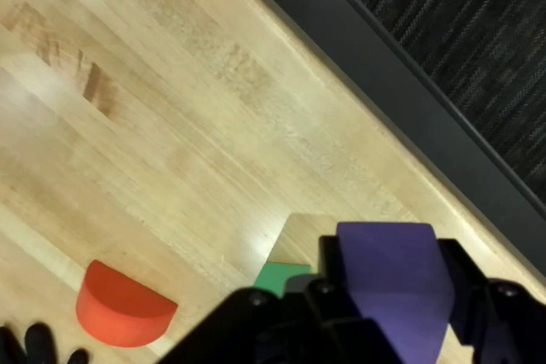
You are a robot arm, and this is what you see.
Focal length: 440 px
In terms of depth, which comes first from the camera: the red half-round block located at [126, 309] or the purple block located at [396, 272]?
the purple block

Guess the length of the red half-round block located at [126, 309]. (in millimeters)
75 mm

